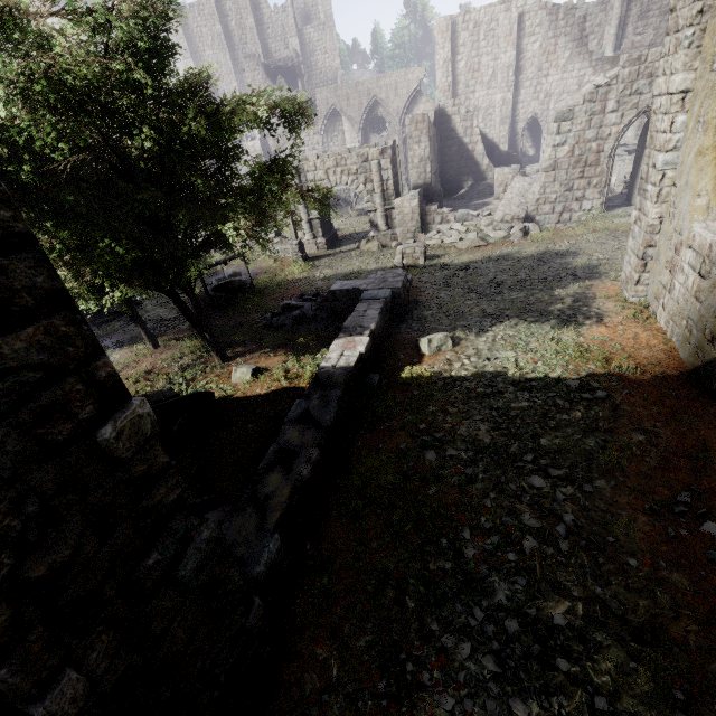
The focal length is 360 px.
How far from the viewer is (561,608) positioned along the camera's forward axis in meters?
4.02

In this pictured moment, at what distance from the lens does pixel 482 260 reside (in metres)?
15.2

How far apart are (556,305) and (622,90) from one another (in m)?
11.1

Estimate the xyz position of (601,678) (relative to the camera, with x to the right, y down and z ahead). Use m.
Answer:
(2.36, 3.10, 3.46)

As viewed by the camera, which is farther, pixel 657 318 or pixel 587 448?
pixel 657 318

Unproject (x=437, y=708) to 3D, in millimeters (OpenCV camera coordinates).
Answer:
(775, 3396, 3467)

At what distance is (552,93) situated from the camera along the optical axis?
29.8 metres

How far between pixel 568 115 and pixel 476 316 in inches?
452

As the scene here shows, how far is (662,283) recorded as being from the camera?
8.52 meters

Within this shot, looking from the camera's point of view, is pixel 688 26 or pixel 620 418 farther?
pixel 688 26

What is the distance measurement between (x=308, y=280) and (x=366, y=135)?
84.8 feet

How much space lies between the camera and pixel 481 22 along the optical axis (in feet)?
94.5

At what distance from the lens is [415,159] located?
21797 millimetres

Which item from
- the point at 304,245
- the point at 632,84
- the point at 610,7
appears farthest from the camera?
the point at 610,7

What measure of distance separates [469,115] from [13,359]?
2945 centimetres

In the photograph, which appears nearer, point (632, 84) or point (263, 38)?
point (632, 84)

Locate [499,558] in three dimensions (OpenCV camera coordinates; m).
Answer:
(1.81, 2.56, 4.57)

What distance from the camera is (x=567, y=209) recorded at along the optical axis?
17.1 meters

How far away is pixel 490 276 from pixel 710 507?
9.97 meters

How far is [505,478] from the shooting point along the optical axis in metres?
5.59

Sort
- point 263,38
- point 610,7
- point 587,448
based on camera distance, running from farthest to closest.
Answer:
1. point 263,38
2. point 610,7
3. point 587,448

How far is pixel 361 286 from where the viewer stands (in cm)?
1125

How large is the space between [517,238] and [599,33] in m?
33.6
